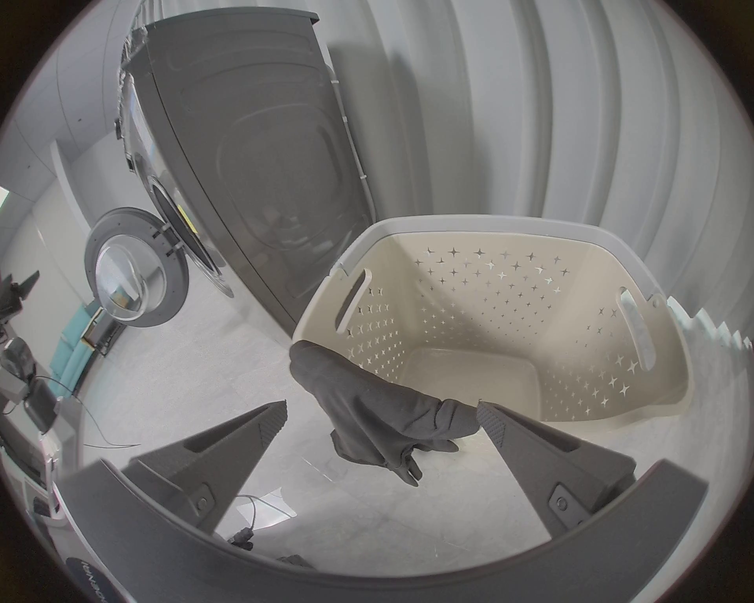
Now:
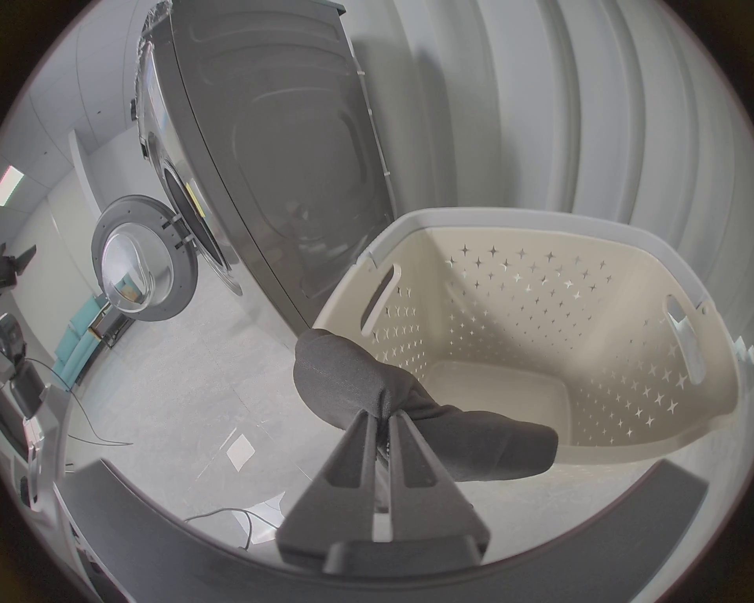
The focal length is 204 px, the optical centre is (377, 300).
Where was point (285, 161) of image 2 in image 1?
[266, 177]
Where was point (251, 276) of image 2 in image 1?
[240, 279]
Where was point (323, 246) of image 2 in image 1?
[305, 250]
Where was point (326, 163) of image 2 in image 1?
[304, 173]
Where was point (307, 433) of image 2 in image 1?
[301, 420]
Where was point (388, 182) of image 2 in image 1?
[364, 184]
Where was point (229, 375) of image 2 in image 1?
[225, 372]
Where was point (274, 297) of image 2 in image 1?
[264, 299]
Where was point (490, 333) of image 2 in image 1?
[460, 322]
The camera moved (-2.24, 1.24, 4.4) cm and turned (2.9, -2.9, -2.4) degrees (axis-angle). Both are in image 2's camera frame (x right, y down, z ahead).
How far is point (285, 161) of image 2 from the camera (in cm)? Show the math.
Same point in image 1: (266, 177)
Lens distortion: too large to triangulate
Depth ≈ 25.9 cm
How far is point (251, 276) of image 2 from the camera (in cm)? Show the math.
Same point in image 1: (240, 279)
Lens distortion: too large to triangulate
Depth ≈ 27.4 cm
